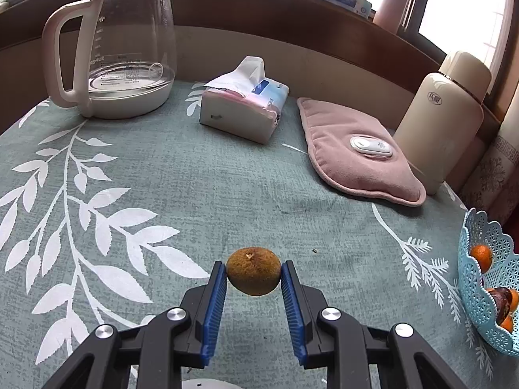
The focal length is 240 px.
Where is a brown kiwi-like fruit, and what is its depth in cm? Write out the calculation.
Pixel: (252, 267)
Opposite edges: (226, 271), (280, 271)
Apparent span = 280 - 226 = 54 px
Real span ~ 2.6 cm
Distance from the camera = focal length * real span / apparent span = 240 * 2.6 / 54 = 11.6 cm
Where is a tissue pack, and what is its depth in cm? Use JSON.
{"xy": [250, 115], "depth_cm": 26.8}
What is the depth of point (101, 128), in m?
0.240
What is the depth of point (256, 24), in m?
0.368
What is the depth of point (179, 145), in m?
0.240
